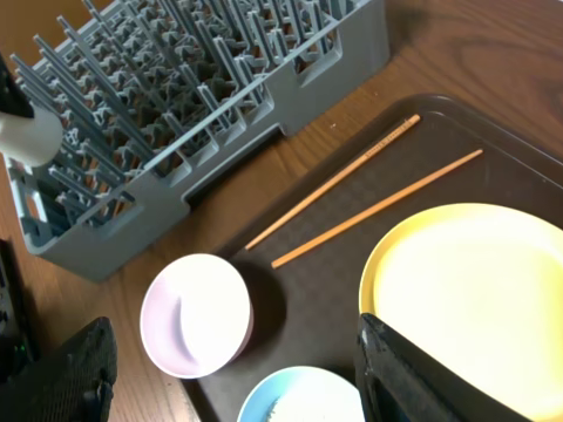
<question>In the image seen by the wrist camera, must the arm shift upward or downward to aim at the blue bowl located at 310,379?</question>
<answer>down</answer>
<question>How far do I need to slide sideways to line up with the blue bowl located at 310,379?</question>
<answer>70mm to the right</answer>
<question>Relative to the gripper, is the pinkish bowl located at 196,315 on the left?</question>
<answer>yes</answer>
<question>Estimate depth: the blue bowl located at 310,379.</question>
<answer>roughly 328mm</answer>
